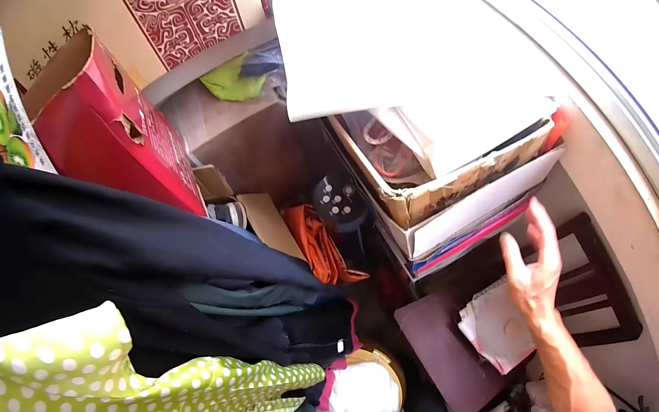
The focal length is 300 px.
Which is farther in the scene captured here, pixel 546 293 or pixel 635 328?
pixel 635 328

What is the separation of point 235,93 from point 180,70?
0.510 ft

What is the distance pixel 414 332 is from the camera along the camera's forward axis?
0.803m

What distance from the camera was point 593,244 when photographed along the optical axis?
18.59 inches

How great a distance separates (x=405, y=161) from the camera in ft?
1.340

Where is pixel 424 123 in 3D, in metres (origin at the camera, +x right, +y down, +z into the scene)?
(0.116, -0.105, 0.354)

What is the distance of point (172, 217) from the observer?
0.232 metres

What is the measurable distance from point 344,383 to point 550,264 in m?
0.702

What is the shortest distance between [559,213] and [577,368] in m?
0.378

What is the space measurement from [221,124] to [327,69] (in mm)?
357

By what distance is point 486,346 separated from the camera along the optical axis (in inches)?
28.52

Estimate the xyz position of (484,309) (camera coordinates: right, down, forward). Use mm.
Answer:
(445, 302, 753)

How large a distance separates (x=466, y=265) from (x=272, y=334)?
0.899 meters

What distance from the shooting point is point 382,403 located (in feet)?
2.393

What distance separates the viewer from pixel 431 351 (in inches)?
30.45

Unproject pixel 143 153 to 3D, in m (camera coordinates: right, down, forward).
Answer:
(-0.241, -0.070, 0.327)

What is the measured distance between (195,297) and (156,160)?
22.0 centimetres

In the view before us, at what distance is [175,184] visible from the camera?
42.6cm

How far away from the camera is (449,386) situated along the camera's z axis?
0.755 metres
